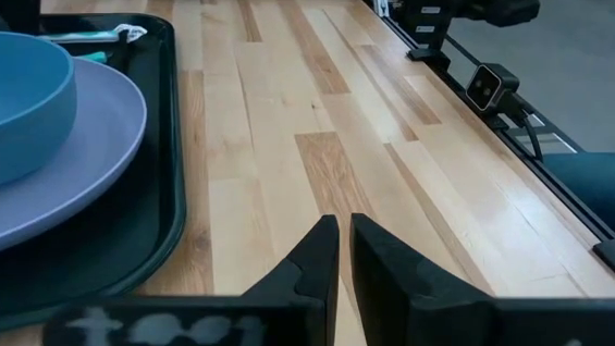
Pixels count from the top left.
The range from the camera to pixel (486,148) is fifteen inches.
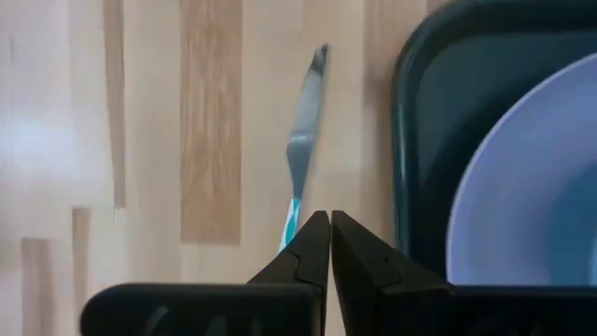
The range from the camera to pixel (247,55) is nine inches.
